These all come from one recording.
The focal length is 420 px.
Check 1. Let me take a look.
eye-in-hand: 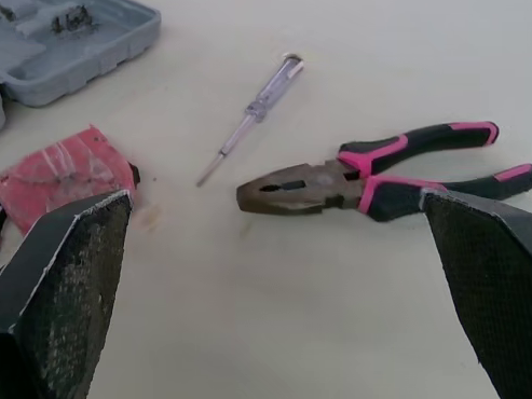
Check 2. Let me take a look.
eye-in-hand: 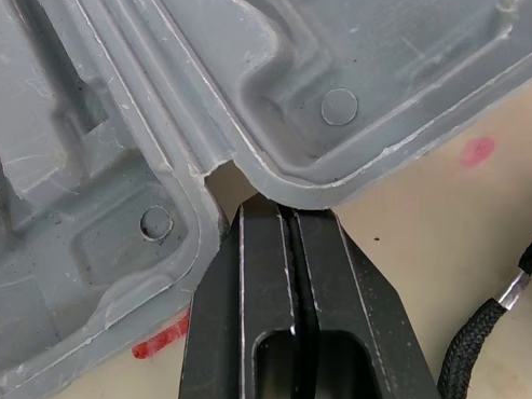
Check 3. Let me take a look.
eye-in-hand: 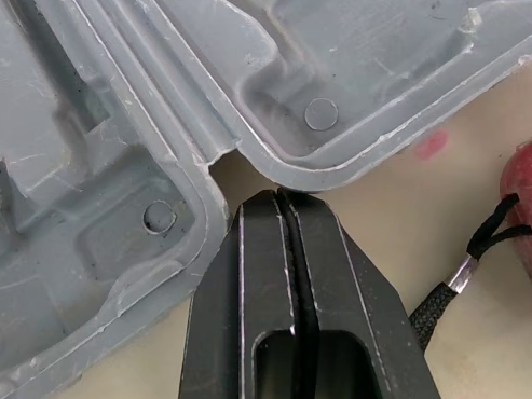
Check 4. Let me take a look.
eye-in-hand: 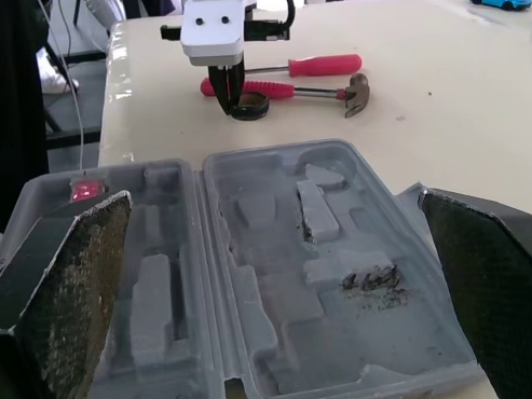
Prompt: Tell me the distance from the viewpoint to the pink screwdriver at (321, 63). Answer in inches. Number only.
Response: 18.3

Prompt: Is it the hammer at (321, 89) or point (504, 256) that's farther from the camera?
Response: hammer at (321, 89)

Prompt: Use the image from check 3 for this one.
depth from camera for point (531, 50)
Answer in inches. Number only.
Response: 3.3

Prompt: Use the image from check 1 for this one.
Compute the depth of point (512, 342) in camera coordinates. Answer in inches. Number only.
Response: 2.8

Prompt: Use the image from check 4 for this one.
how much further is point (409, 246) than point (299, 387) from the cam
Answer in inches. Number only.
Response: 2.4

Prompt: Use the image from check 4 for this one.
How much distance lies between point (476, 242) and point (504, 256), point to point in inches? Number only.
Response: 0.3

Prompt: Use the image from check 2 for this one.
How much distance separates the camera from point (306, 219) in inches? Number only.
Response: 3.3

